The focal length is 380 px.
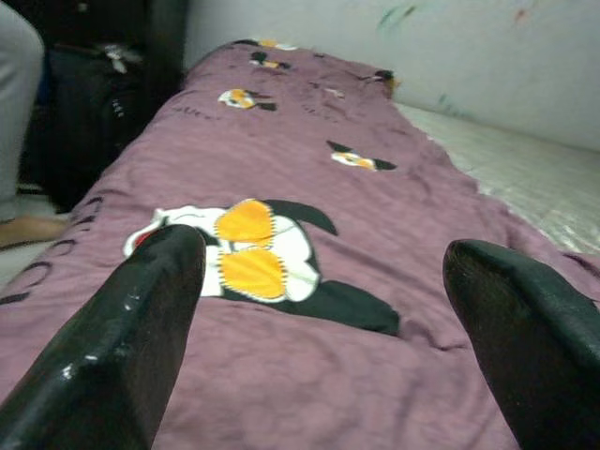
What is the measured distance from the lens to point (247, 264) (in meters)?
0.36

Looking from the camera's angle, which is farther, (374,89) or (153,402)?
(374,89)

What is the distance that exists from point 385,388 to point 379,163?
1.780 feet

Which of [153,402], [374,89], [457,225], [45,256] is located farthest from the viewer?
[374,89]

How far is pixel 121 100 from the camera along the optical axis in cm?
99.6

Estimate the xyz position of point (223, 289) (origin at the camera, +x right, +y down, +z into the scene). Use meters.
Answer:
(-0.065, 0.055, 0.322)

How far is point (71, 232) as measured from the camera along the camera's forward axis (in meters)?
0.38

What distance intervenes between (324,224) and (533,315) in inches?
15.85

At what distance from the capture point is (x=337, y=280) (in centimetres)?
36.9

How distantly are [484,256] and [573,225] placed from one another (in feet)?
2.73

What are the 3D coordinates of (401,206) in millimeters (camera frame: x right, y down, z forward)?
(147, -25, 552)

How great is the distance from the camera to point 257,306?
11.78 inches

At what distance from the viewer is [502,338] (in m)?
0.07

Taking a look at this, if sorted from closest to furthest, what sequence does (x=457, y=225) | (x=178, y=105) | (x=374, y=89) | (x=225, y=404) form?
(x=225, y=404) < (x=457, y=225) < (x=178, y=105) < (x=374, y=89)

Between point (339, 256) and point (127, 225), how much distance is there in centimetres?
22.0

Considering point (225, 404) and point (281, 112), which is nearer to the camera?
point (225, 404)

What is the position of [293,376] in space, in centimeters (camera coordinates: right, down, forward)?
(-0.4, 9.6, 23.9)

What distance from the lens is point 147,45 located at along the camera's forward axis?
39.80 inches

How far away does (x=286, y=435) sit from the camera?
0.22 metres

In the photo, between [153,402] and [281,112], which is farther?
[281,112]

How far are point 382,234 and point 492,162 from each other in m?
0.70

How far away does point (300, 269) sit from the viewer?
0.37 metres

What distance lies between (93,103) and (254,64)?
472 mm
